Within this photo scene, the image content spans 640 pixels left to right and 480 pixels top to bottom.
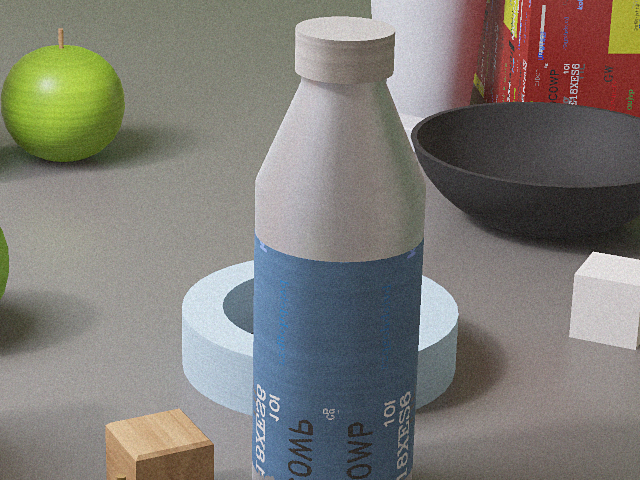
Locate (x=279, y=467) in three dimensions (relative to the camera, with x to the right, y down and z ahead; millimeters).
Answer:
(-13, 72, 535)

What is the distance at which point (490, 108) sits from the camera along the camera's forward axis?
863 mm

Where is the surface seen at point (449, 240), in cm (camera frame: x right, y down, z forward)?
(6.1, 0.0, 78.9)

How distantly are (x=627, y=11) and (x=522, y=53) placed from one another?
59mm

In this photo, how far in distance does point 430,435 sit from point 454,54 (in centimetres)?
37.8

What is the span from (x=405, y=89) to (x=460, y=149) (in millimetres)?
109

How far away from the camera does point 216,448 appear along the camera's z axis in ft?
1.945

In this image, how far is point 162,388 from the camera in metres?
0.636

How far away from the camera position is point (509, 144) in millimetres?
863

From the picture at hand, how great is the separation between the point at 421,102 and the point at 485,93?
68mm

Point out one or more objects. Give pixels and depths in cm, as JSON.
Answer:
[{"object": "bottle", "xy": [338, 268], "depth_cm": 50.3}]

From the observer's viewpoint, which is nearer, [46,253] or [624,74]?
[46,253]

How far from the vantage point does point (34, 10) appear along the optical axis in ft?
3.913

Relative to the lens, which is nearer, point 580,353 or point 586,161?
point 580,353

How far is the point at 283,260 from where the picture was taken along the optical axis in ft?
1.670

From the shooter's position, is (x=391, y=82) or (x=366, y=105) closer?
(x=366, y=105)

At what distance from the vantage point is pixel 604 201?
75.3 cm

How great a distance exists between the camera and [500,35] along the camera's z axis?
0.956 meters
